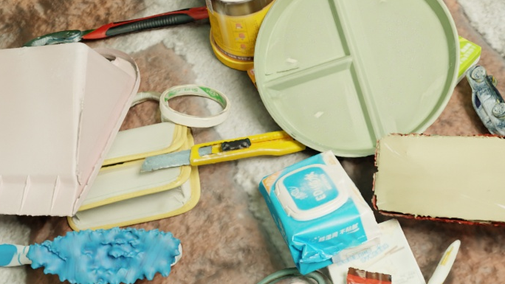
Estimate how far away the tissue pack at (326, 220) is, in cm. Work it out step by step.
Edges: (291, 165), (337, 261)
True span parallel to the image plane ≈ 11.0 cm
Span in pixels = sqrt((337 - 291)^2 + (261 - 165)^2) = 106 px
Focal length ≈ 680 px
Depth = focal length * true span / span in pixels = 680 * 11.0 / 106 = 70.6 cm
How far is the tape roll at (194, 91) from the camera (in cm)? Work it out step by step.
Edges: (158, 106), (230, 106)
True span parallel to the image plane ≈ 8.7 cm
Span in pixels = 230 - 158 = 72 px
Depth = focal length * true span / span in pixels = 680 * 8.7 / 72 = 82.2 cm
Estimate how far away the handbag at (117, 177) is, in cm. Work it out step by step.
Edges: (70, 227), (189, 129)
True span parallel to the image plane ≈ 18.4 cm
Span in pixels = sqrt((189 - 70)^2 + (227 - 129)^2) = 154 px
Depth = focal length * true span / span in pixels = 680 * 18.4 / 154 = 81.2 cm
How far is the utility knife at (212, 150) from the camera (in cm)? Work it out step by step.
Edges: (142, 163), (301, 143)
True span parallel to the image plane ≈ 18.0 cm
Span in pixels = sqrt((301 - 142)^2 + (163 - 143)^2) = 160 px
Depth = focal length * true span / span in pixels = 680 * 18.0 / 160 = 76.5 cm
